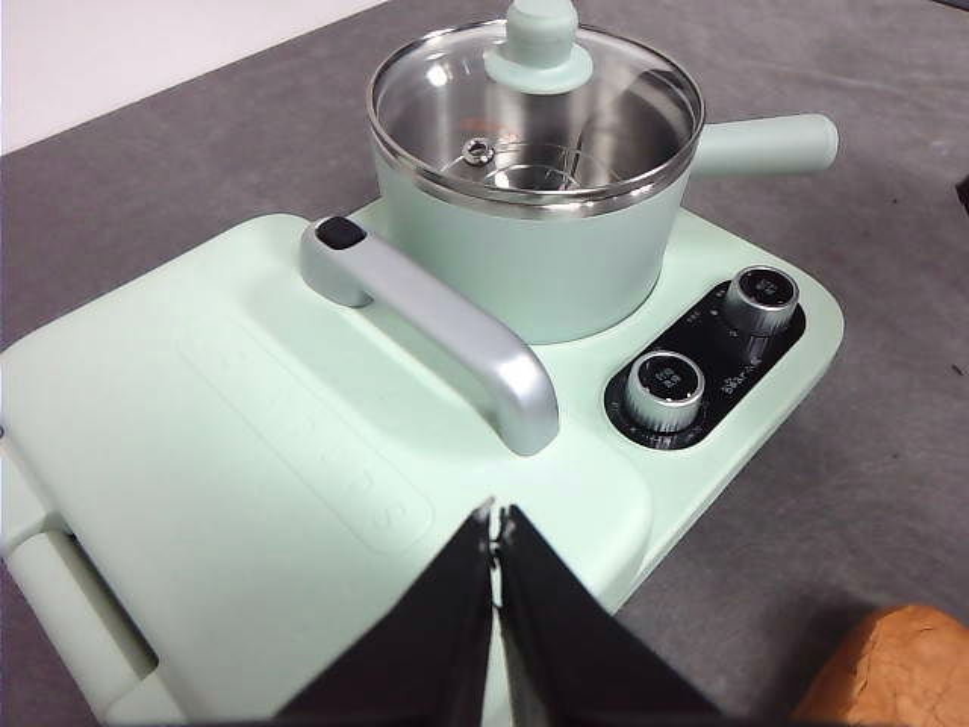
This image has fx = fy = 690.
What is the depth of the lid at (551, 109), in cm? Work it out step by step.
Physical size: about 15.7 cm
Edge pixels: (368, 109), (703, 109)
Size in pixels = 703 - 368 = 335 px
Depth = focal length * physical size / size in pixels = 690 * 15.7 / 335 = 32.3 cm
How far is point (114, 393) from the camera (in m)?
0.289
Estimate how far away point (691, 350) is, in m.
0.340
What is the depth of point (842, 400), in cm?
39.8
